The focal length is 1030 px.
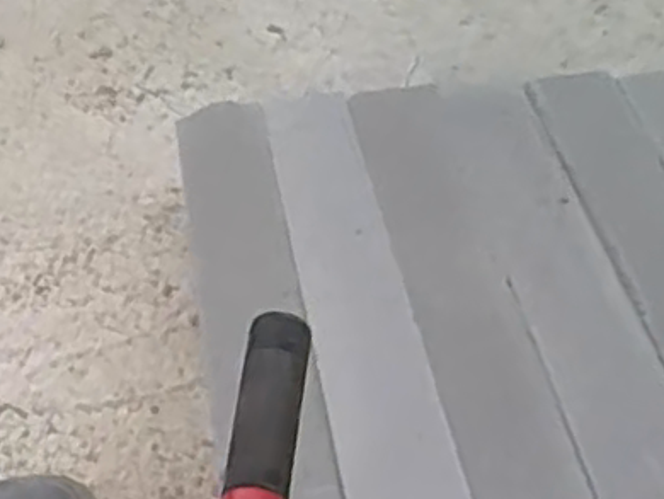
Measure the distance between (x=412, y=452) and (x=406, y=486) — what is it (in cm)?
3.5

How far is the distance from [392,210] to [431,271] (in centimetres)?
9.1

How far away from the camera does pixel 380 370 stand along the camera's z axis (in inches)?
36.06

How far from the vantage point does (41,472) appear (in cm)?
107.3

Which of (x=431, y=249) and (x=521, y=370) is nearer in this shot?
(x=521, y=370)

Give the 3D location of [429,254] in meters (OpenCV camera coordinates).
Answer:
(0.094, 0.006, 1.007)

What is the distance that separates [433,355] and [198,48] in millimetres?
821

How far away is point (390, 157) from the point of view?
3.573 ft

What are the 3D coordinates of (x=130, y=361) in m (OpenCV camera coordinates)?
(-0.233, 0.130, 1.169)

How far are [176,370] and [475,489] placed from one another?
1.471 feet

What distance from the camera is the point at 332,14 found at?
5.375 ft

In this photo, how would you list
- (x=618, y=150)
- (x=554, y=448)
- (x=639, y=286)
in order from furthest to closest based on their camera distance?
(x=618, y=150), (x=639, y=286), (x=554, y=448)

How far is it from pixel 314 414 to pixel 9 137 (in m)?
0.799

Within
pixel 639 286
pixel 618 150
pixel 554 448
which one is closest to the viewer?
pixel 554 448

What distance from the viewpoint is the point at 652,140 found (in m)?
1.133

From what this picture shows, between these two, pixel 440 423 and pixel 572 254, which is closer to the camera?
pixel 440 423

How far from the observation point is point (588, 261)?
1.006 meters

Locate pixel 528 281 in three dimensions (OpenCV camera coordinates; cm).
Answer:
(18.4, 3.2, 98.8)

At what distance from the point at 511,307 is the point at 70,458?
19.40 inches

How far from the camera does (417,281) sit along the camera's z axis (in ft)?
3.230

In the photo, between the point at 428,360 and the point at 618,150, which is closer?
the point at 428,360

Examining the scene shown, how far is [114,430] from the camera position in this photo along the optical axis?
3.631ft

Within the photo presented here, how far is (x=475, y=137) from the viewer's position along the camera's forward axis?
1095 mm
